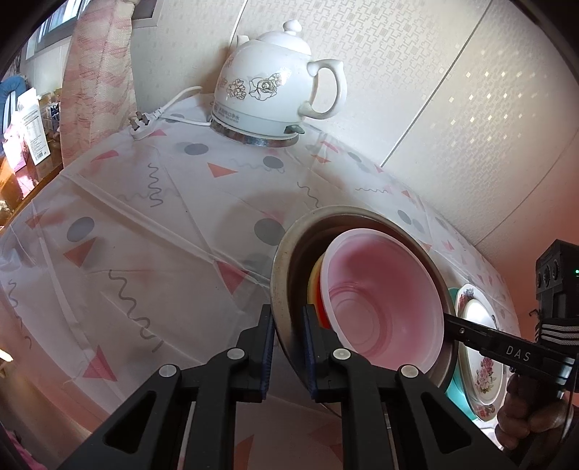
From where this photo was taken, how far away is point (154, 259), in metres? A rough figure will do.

Point (154, 259) appears at a camera distance of 0.15 metres.

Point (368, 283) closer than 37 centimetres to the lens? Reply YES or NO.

YES

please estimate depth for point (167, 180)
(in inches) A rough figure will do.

Along the camera's viewing axis, point (167, 180) is 8 inches out.

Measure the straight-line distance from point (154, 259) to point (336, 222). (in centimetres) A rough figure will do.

The estimated distance from point (336, 222) to point (154, 259) is 14 centimetres.

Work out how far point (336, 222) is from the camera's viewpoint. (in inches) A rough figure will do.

Along the camera's viewing axis, point (336, 222) is 7 inches out.

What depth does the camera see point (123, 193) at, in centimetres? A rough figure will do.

The range from the camera to point (123, 193) is 17 centimetres.

